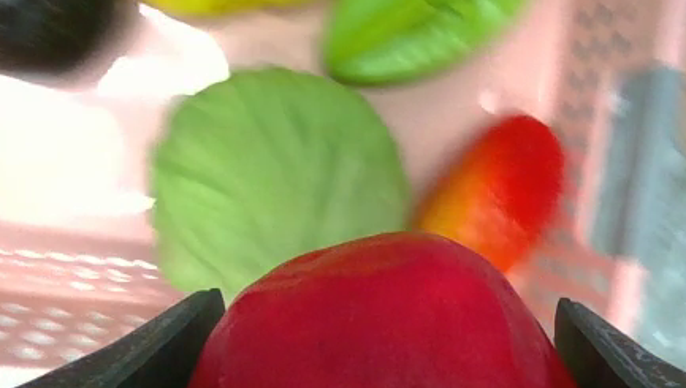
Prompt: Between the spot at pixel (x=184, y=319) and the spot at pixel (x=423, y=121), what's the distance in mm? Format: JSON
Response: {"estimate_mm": 218}

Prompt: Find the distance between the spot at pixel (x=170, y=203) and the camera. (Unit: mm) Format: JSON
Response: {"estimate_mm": 242}

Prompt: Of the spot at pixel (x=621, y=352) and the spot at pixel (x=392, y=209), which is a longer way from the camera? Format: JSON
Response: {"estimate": "spot at pixel (x=392, y=209)"}

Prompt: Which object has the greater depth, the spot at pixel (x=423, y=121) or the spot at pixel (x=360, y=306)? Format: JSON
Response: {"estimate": "spot at pixel (x=423, y=121)"}

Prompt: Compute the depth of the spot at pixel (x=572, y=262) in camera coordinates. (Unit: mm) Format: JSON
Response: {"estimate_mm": 299}

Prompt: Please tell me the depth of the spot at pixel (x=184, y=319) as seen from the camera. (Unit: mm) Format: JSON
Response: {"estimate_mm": 127}

